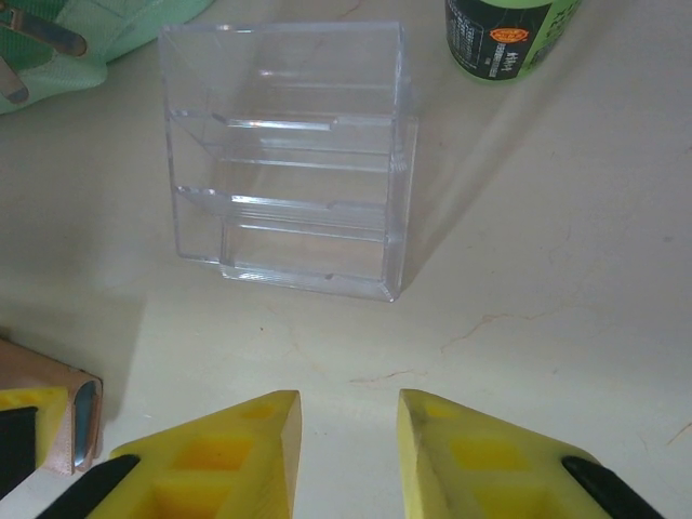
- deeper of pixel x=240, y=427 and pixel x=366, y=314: pixel x=366, y=314
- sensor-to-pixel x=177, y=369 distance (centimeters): 26.6
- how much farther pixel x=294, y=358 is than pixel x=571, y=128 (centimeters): 4.9
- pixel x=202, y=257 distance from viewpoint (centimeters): 25.2
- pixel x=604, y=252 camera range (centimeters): 19.9
